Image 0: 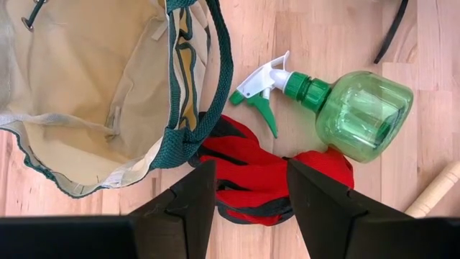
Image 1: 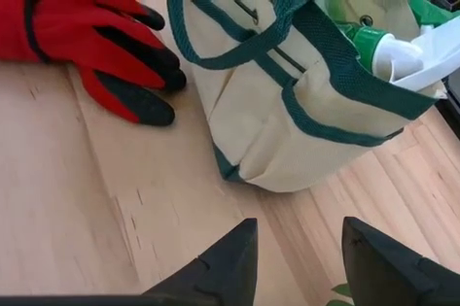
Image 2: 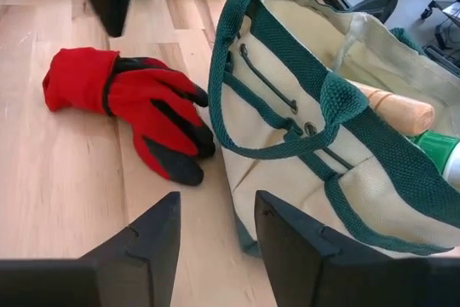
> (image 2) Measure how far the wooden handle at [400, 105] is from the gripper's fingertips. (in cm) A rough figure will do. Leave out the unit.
10
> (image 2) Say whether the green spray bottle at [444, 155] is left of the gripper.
No
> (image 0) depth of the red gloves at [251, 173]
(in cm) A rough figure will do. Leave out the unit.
23
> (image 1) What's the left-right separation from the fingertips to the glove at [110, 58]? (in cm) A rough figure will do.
left by 14
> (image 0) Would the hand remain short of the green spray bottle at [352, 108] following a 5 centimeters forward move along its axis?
Yes
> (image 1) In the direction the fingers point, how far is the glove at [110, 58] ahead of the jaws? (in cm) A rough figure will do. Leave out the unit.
17
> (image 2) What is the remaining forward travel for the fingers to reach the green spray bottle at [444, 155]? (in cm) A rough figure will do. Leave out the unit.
4
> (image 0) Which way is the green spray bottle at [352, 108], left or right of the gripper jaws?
right
